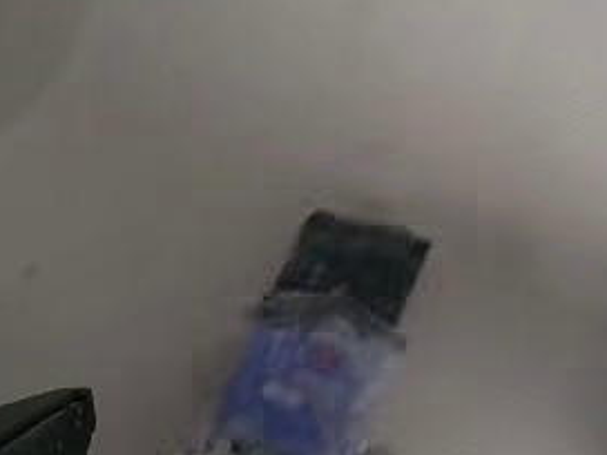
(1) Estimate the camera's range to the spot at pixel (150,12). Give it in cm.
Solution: Close to 11.7 centimetres.
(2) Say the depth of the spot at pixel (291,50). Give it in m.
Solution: About 0.116 metres from the camera.
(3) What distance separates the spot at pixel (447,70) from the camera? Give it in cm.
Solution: It's roughly 11.4 centimetres from the lens.
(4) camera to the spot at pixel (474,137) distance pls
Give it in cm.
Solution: 11.2 centimetres or so.
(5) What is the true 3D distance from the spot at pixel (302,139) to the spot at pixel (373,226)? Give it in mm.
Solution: ~15 millimetres
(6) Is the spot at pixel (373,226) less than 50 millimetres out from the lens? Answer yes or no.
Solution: No
